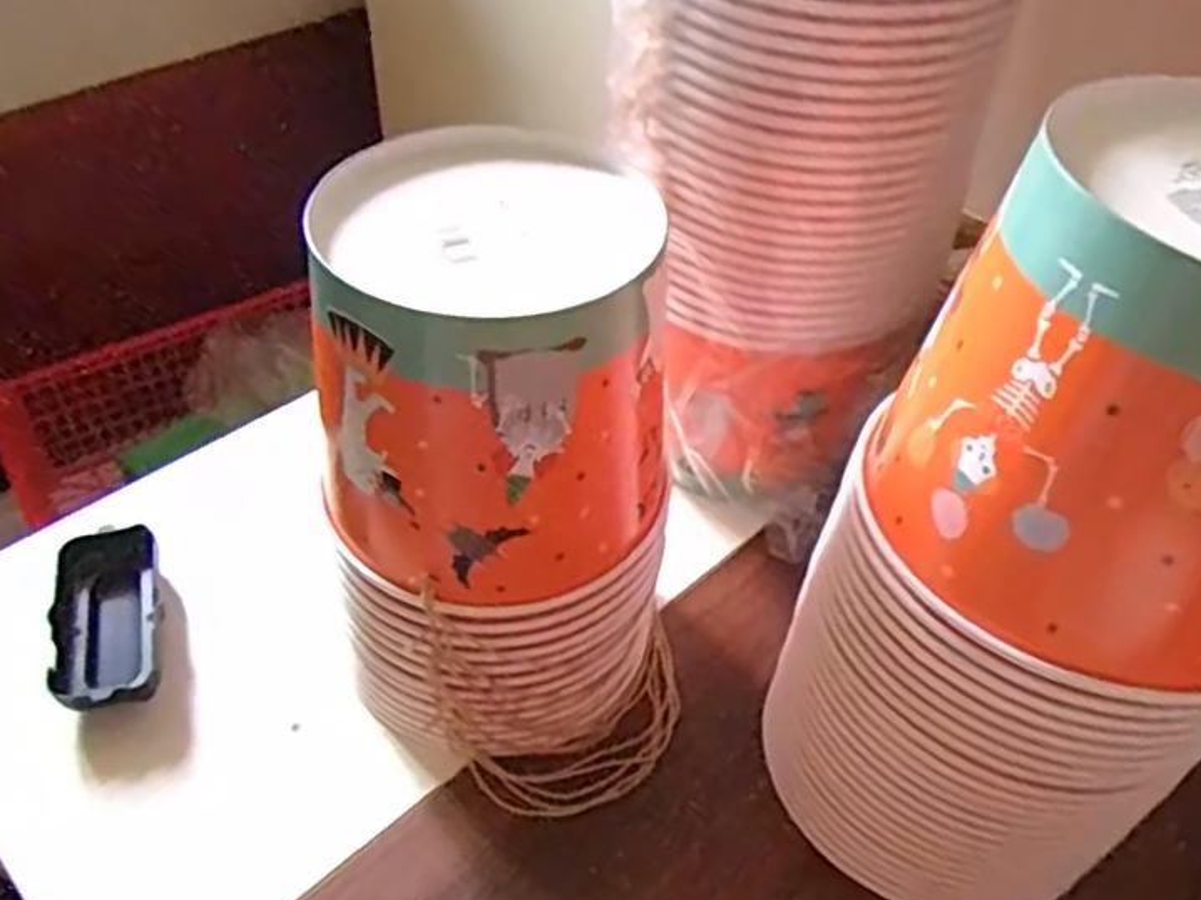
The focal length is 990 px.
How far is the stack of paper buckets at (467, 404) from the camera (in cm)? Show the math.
Edge pixels: (483, 127), (491, 758)
Physical size ≈ 28.3 cm
Size in the image = √((491 - 483)² + (758 - 127)²) = 631 px
Depth = focal length × physical size / size in the image = 990 × 28.3 / 631 = 44.4 cm
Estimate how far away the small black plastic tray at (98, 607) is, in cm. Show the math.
Edge pixels: (107, 529), (104, 708)
Physical size ≈ 9.2 cm
Size in the image = √((107 - 104)² + (708 - 529)²) = 179 px
Depth = focal length × physical size / size in the image = 990 × 9.2 / 179 = 50.9 cm
